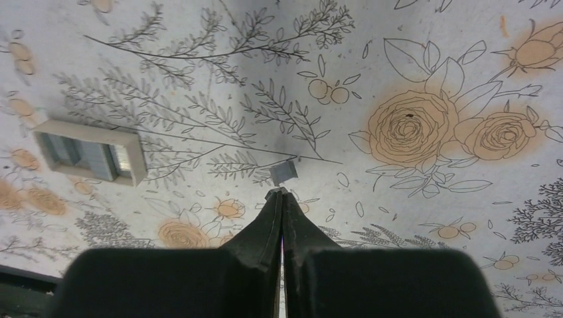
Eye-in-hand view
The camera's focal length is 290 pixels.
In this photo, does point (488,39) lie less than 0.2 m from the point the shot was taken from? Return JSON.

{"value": true}

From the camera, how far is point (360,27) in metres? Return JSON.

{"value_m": 0.115}

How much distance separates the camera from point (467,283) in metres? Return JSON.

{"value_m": 0.030}

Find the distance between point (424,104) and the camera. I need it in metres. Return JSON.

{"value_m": 0.129}

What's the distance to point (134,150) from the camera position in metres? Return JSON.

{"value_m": 0.162}

